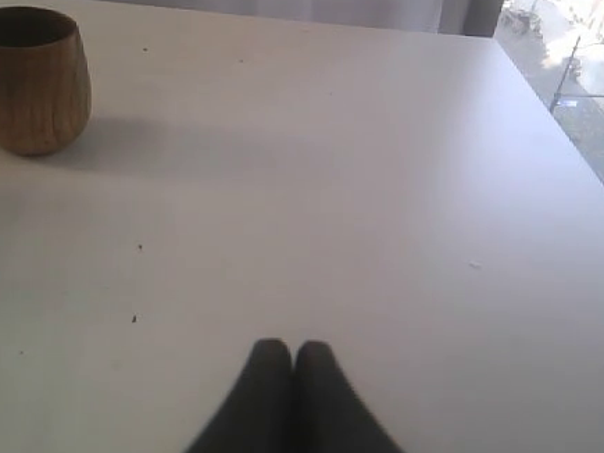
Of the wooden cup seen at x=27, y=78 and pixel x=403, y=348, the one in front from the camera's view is pixel x=403, y=348.
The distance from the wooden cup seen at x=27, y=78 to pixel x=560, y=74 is 227.3 centimeters.
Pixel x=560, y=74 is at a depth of 238.0 centimeters.
